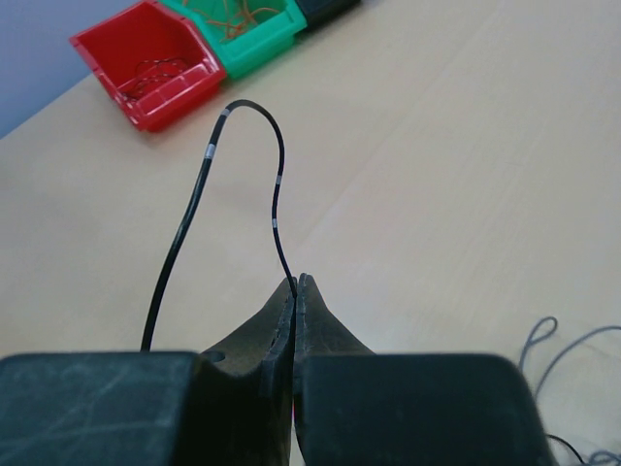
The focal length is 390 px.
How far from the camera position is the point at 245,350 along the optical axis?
0.253 ft

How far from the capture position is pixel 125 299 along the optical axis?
320mm

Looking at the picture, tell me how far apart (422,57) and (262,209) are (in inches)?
9.86

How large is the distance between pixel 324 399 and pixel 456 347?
0.232 m

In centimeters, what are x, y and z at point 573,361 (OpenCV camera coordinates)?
(15.1, 7.2, 21.8)

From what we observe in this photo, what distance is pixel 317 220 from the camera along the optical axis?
1.052ft

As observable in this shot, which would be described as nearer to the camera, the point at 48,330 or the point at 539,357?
the point at 539,357

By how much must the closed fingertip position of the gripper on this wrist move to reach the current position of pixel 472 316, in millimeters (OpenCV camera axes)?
(108, 32, 97)

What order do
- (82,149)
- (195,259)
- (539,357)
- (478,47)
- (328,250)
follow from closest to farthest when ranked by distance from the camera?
(539,357) → (328,250) → (195,259) → (478,47) → (82,149)

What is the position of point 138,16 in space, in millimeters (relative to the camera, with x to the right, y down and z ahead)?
(-228, -287, 497)

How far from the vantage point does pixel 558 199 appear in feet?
0.919

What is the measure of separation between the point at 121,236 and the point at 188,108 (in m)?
0.181

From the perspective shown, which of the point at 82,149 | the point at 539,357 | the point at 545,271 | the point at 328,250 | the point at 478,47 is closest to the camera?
the point at 539,357

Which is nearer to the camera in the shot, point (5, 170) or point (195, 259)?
point (195, 259)

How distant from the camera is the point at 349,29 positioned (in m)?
0.489

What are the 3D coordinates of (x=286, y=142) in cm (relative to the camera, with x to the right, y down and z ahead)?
(-2.6, -9.4, 38.7)

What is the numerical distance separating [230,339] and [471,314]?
203 millimetres

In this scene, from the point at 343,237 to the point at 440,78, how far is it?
8.38 inches

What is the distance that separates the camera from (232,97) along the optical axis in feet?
1.507

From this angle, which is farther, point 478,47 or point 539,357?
point 478,47

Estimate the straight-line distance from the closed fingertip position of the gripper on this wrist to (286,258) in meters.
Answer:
0.157

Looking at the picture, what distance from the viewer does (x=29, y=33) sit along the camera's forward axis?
1.829 ft

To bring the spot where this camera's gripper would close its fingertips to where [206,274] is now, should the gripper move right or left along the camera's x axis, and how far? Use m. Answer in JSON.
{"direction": "left", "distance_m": 0.082}

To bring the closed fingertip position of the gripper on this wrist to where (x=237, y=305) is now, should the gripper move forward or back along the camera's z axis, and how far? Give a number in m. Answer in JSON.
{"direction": "forward", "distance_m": 0.142}

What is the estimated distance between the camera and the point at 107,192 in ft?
1.341

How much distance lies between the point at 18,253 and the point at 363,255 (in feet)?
1.144

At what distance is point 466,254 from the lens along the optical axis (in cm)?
27.2
